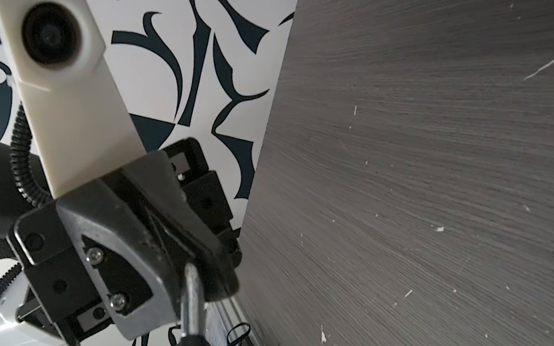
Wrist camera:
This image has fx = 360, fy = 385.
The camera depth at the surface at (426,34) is 39.0 centimetres.
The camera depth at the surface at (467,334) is 28.4 centimetres.
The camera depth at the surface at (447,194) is 32.7 centimetres.
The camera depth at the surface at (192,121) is 70.0 centimetres.
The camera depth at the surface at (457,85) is 34.6 centimetres.
